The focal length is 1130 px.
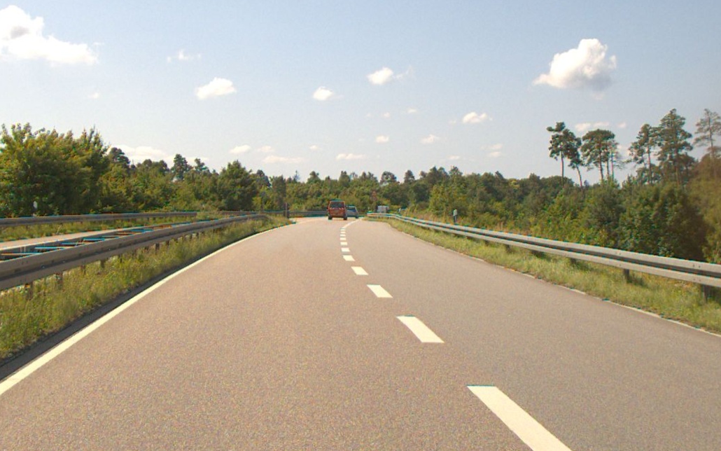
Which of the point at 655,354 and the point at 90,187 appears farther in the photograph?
the point at 90,187

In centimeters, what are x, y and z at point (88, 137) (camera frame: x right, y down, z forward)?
(-1667, -510, 6837)

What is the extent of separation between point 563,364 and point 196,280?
1219 cm

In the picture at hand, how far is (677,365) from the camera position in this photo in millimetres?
11432

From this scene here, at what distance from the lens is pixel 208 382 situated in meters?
9.69

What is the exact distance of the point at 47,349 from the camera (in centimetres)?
1156

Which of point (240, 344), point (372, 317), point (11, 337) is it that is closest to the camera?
point (11, 337)

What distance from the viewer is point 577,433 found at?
7845 mm

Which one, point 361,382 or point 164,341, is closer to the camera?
point 361,382

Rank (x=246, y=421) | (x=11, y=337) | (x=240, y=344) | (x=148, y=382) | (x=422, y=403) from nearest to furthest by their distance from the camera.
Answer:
(x=246, y=421)
(x=422, y=403)
(x=148, y=382)
(x=11, y=337)
(x=240, y=344)

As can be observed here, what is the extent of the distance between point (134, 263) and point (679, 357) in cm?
1258

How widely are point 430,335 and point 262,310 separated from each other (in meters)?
3.52

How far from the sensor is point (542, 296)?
19.9m

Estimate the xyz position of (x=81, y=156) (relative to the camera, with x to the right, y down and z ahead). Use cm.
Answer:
(-1566, -369, 6265)

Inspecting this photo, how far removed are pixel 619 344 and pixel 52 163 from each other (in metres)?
50.5

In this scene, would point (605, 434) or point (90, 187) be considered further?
point (90, 187)

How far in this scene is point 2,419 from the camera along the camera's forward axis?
786 centimetres

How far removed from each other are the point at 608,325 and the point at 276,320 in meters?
4.38

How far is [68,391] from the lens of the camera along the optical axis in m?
9.09

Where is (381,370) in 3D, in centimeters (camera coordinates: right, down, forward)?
(19, 128, 1059)

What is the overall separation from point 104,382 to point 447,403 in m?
2.90

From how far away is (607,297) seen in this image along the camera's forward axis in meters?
19.7

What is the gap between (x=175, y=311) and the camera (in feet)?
51.9
